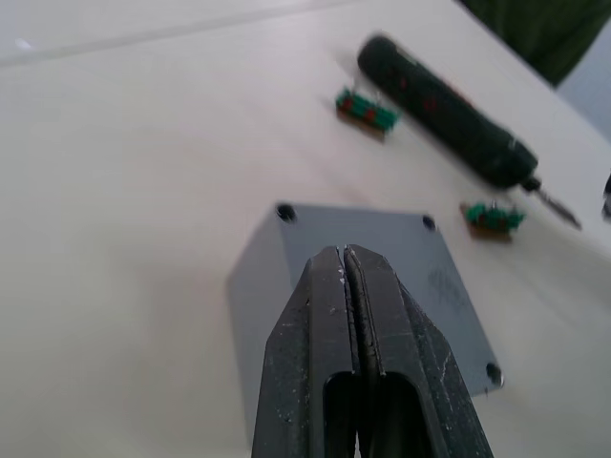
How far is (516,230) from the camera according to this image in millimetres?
311

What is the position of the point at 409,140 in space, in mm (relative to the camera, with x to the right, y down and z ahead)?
(84, -71, 305)

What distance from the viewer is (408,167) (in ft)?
0.933

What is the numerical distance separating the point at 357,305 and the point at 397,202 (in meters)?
0.195

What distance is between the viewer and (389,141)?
290 millimetres

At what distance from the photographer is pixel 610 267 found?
0.352 metres

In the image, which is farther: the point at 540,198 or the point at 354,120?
the point at 540,198

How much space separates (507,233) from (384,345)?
11.23 inches

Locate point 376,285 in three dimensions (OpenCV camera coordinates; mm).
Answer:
(14, 11, 72)

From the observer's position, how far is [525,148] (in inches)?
11.94

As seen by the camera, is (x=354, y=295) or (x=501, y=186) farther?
(x=501, y=186)

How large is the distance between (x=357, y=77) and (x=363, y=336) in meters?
0.298

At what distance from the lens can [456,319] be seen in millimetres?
143

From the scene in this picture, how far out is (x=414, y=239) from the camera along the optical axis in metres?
0.158

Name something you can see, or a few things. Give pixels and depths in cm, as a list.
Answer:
- lid (442, 285): 14.9 cm

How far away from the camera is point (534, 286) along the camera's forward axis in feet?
0.914

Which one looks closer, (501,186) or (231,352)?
(231,352)

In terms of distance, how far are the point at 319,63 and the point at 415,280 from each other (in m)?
0.224
